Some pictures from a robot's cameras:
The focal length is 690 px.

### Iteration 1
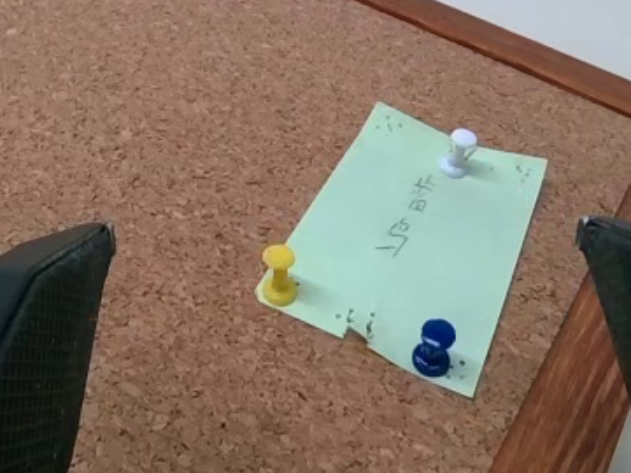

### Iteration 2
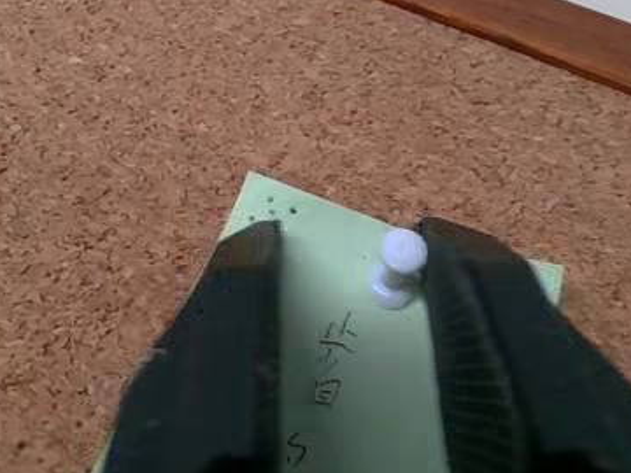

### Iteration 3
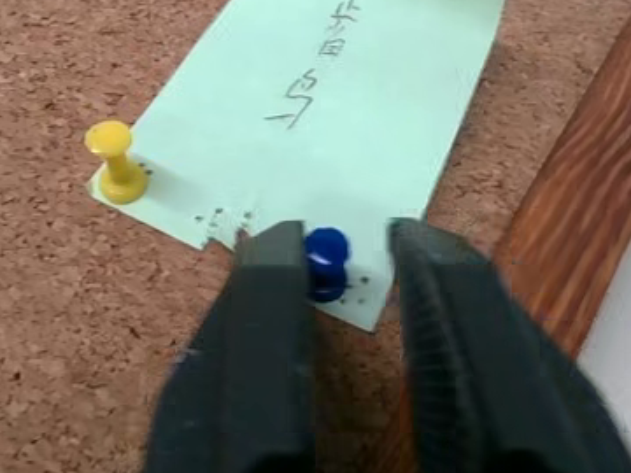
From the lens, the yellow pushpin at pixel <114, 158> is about 3.9 inches away.
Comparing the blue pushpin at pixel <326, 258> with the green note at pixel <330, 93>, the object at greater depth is the green note.
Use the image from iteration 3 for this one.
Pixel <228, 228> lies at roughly 4.2 inches from the camera.
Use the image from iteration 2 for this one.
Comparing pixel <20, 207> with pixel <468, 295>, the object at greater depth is pixel <20, 207>.
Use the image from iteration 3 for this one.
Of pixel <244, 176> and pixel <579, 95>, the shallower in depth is pixel <244, 176>.
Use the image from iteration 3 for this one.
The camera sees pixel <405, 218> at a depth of 4.4 inches.
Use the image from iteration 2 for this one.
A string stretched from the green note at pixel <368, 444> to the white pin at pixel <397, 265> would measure 0.9 inches.
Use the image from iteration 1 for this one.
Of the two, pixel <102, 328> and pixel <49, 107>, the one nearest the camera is pixel <102, 328>.
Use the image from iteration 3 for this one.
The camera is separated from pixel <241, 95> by 4.7 inches.
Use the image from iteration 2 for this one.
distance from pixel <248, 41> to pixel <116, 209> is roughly 1.7 inches
